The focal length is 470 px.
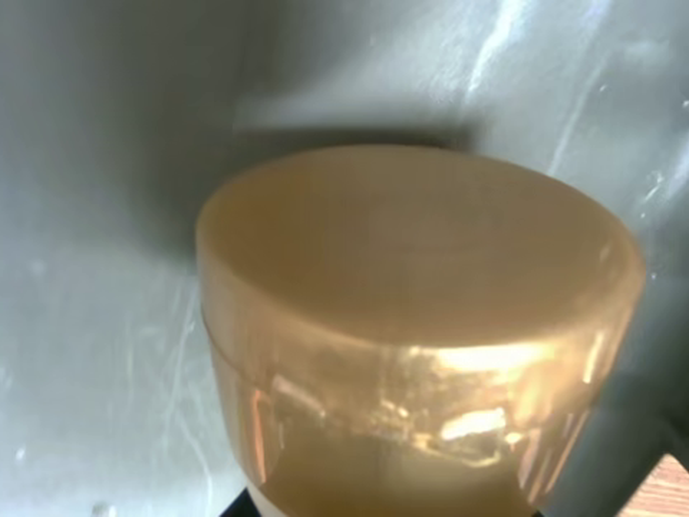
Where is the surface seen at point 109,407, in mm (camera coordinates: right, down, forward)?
(-69, 44, 141)

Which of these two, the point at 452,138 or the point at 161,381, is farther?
the point at 161,381

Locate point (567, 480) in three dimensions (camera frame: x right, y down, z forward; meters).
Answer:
(0.084, 0.084, 0.170)

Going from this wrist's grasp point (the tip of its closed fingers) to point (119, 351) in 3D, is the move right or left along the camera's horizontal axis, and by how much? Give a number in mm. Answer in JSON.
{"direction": "left", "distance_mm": 67}

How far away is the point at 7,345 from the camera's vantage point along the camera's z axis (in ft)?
0.426

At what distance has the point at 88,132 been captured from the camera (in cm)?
10.6

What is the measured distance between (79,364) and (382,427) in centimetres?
10.6

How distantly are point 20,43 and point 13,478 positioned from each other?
13.1 centimetres

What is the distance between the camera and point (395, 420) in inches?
2.45

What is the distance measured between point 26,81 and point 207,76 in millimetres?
37

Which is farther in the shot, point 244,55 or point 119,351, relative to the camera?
point 119,351

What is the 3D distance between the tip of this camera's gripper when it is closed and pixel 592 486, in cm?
13.0

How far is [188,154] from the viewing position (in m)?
0.109

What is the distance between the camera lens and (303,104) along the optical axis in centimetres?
10.5

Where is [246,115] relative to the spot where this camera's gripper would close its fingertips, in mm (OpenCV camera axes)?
(-27, -66, 11)

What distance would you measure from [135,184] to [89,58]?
0.090 feet

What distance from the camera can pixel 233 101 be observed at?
0.104 metres

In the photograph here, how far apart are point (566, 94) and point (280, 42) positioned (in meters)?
0.066

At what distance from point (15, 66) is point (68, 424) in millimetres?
100

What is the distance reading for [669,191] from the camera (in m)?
0.118

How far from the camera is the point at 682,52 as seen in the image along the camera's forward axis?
102 millimetres

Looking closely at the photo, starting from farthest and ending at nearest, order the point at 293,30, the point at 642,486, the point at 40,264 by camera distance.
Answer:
the point at 642,486
the point at 40,264
the point at 293,30

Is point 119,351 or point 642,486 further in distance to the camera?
point 642,486

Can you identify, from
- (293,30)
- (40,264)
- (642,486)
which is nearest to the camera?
(293,30)

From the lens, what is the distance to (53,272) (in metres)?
0.121

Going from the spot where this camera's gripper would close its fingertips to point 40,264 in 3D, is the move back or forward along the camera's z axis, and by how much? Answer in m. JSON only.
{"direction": "forward", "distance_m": 0.025}

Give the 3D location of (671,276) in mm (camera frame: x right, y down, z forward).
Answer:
(96, 5, 130)
